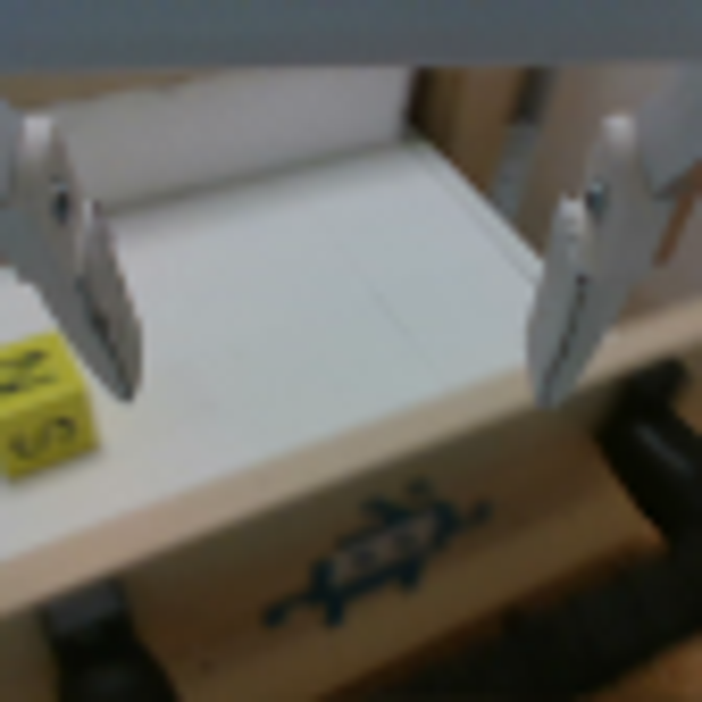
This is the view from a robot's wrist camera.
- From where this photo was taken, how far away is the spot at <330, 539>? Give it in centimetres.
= 27.2
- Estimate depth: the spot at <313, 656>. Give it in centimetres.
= 32.0
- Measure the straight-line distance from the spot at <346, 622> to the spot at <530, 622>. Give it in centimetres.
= 8.6
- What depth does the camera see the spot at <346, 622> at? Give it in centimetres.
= 31.9
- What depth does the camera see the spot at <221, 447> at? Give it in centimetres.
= 34.3
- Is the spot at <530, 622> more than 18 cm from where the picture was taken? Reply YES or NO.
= YES
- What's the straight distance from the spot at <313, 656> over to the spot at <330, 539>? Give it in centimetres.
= 7.1
